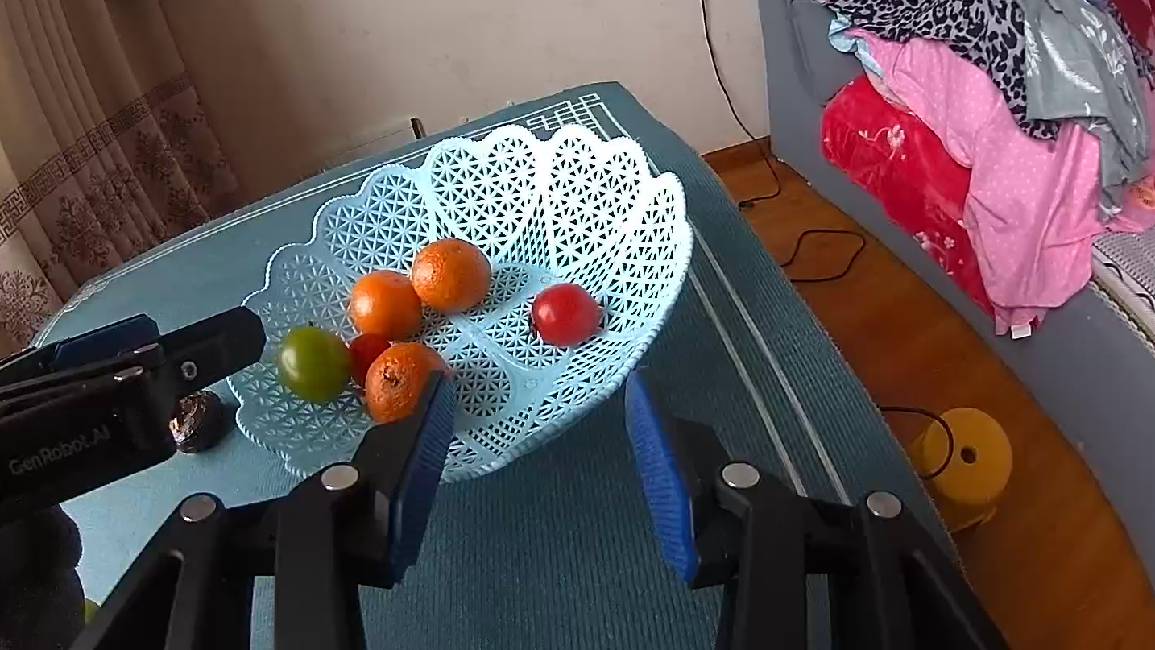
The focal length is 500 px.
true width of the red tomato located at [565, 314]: 2.9 cm
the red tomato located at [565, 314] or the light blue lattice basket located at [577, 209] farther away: the light blue lattice basket
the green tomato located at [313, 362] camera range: 19.0 cm
